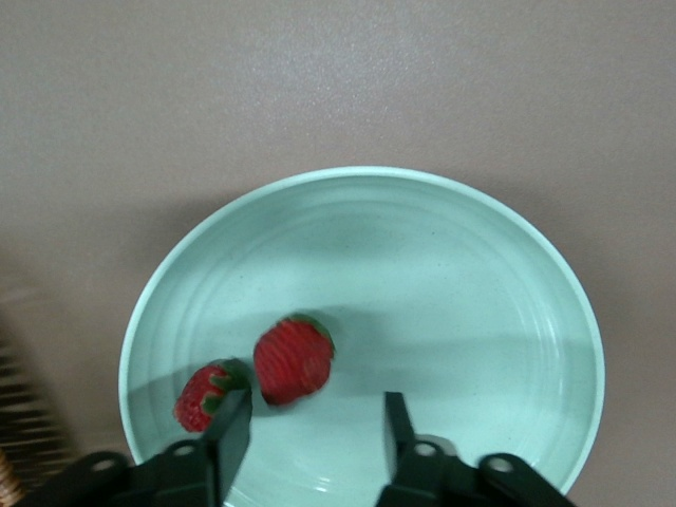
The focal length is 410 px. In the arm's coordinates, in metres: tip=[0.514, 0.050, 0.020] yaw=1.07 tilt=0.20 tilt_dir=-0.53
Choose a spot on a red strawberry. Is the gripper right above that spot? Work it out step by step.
Red strawberry: at (294, 353)
Where the gripper would land: (319, 374)
Error right in the image ~ -0.008 m
Error up in the image ~ 0.024 m
Image right, in the arm's axes = (cos(yaw), sin(yaw)) = (cos(1.07), sin(1.07)) = (0.480, 0.877)
Image up, in the arm's axes = (-sin(yaw), cos(yaw)) = (-0.877, 0.480)
Move = error right * image right + error up * image up = -0.008 * (0.480, 0.877) + 0.024 * (-0.877, 0.480) = (-0.025, 0.005) m
Target = tip + move = (0.514, 0.050) + (-0.025, 0.005) = (0.489, 0.055) m
Length of the move = sqrt((-0.025)**2 + 0.005**2) = 0.025 m
Lined up (within 0.02 m)? 0.025 >= 0.02, so no
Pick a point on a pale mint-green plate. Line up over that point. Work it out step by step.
Pale mint-green plate: at (449, 305)
Where the gripper would land: (319, 374)
Error right in the image ~ 0.058 m
Error up in the image ~ 0.034 m
Image right, in the arm's axes = (cos(yaw), sin(yaw)) = (cos(1.07), sin(1.07)) = (0.480, 0.877)
Image up, in the arm's axes = (-sin(yaw), cos(yaw)) = (-0.877, 0.480)
Move = error right * image right + error up * image up = 0.058 * (0.480, 0.877) + 0.034 * (-0.877, 0.480) = (-0.002, 0.067) m
Target = tip + move = (0.514, 0.050) + (-0.002, 0.067) = (0.512, 0.117) m
Length of the move = sqrt((-0.002)**2 + 0.067**2) = 0.067 m
Lined up to begin with (within 0.02 m)? 0.067 >= 0.02, so no
